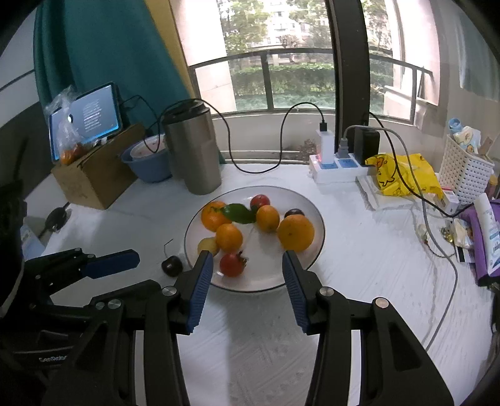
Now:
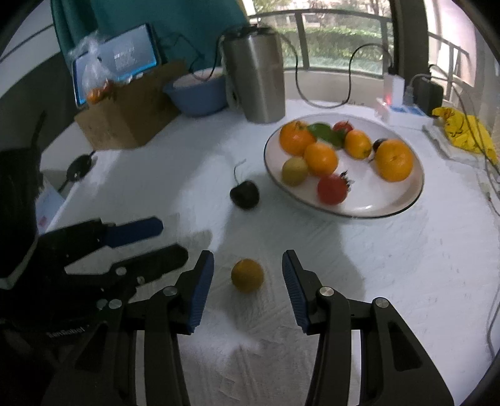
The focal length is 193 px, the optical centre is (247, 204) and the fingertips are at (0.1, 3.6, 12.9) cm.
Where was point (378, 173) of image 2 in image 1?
[282, 245]
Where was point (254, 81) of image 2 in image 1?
[190, 159]
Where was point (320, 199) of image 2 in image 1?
[222, 273]
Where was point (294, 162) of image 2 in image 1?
[207, 241]
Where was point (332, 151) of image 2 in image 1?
[238, 231]
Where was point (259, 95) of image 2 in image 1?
[195, 170]
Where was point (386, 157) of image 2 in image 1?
[283, 233]
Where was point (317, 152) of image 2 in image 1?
[225, 234]
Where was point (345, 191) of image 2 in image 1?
[241, 267]
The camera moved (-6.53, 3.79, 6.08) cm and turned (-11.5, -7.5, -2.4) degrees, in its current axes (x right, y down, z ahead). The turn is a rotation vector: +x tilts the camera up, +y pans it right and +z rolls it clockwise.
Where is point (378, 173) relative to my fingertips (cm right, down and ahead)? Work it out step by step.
Match in image 1: (282, 245)
Lens distortion: too large to triangulate
Estimated depth: about 17.3 cm
Right of the camera: about 14.3 cm
Down from the camera: about -3.3 cm
From the fingertips = (right, down, depth) - fingertips = (14.3, -3.3, 17.3) - (0.1, 3.6, 12.9) = (14.2, -6.9, 4.4) cm
Between the fingers? no
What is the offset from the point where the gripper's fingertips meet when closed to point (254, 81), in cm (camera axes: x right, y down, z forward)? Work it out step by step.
Match in image 1: (190, 159)
Lens distortion: too large to triangulate
Estimated depth: about 24.1 cm
Right of the camera: about 1.1 cm
Down from the camera: about -17.8 cm
From the fingertips = (right, down, depth) - fingertips = (1.1, -17.8, 24.1) - (0.1, 3.6, 12.9) = (1.0, -21.4, 11.2) cm
Between the fingers? no
